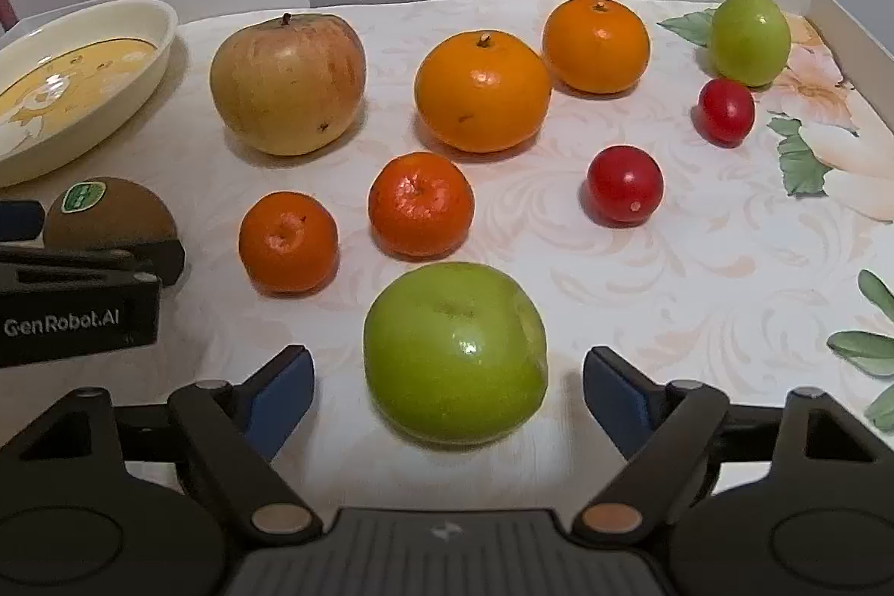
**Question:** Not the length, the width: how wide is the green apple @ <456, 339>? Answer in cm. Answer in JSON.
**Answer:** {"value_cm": 4.8}

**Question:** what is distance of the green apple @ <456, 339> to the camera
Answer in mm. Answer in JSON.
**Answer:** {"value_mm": 137}

